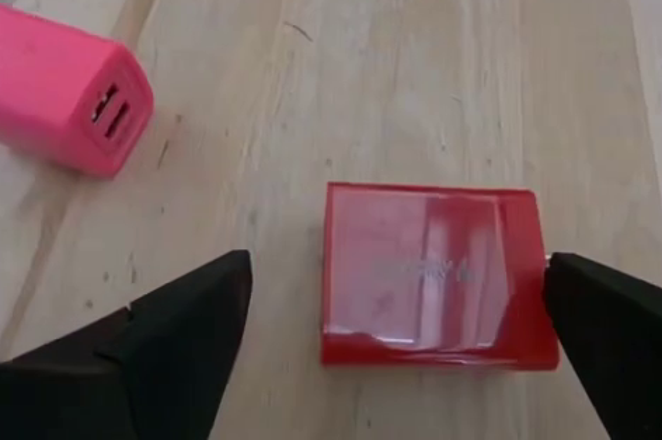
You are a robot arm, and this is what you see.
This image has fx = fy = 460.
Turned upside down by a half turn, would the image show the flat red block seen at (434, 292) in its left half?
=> yes
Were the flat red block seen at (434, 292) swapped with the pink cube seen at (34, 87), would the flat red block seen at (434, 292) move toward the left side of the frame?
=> yes
